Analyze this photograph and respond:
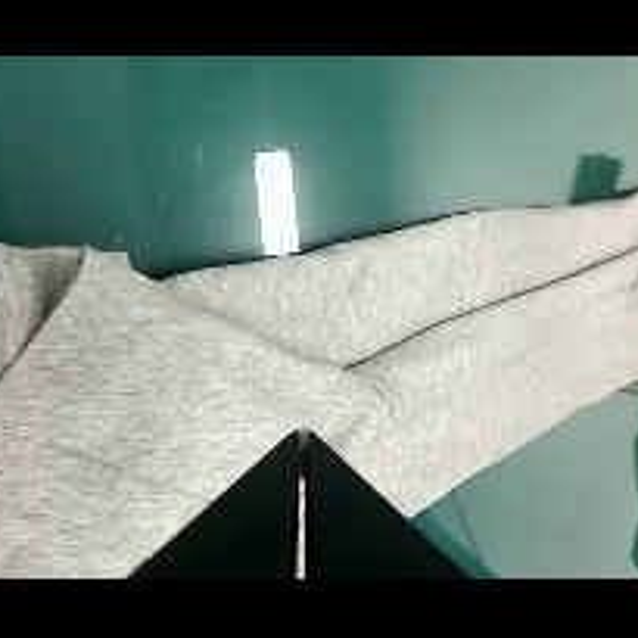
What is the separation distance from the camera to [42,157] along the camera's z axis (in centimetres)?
25.0

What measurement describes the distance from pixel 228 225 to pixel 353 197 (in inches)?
2.86

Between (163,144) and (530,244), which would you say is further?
(530,244)

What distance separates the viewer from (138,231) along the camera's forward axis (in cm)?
27.8

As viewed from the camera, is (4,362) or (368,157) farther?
(368,157)

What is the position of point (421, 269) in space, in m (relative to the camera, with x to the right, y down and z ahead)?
(0.050, -0.024, 0.365)

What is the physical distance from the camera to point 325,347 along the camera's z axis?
338 mm

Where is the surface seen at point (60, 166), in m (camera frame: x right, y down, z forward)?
(-0.088, -0.052, 0.255)

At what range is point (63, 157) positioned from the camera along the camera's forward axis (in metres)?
0.255

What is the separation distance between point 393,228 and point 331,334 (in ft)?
0.233

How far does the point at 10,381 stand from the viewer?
0.247 metres

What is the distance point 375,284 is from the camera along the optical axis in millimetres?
350

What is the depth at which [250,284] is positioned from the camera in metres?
0.308

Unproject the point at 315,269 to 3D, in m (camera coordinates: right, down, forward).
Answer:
(-0.001, -0.022, 0.328)

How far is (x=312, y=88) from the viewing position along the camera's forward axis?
328 millimetres

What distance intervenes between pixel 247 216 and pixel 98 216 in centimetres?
6.7

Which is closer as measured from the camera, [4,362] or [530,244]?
[4,362]

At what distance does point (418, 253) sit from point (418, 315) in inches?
1.20

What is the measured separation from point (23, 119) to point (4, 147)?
0.011 m

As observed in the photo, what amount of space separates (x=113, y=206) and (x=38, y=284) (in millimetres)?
40

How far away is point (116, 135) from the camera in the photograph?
0.268 m
